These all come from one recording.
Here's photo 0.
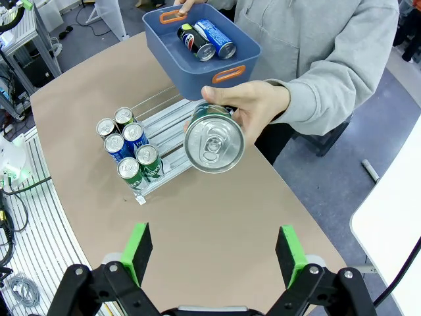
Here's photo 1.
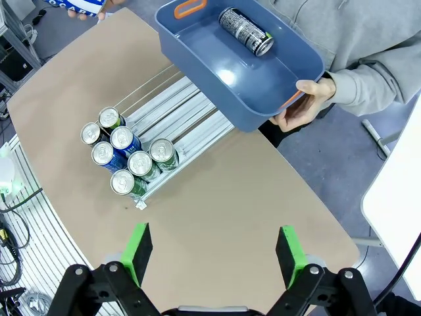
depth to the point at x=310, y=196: 0.62 m
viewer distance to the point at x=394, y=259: 0.58 m
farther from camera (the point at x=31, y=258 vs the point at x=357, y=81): the point at x=31, y=258
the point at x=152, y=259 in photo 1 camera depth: 0.57 m
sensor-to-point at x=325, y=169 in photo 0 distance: 1.69 m
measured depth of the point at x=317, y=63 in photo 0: 0.46 m
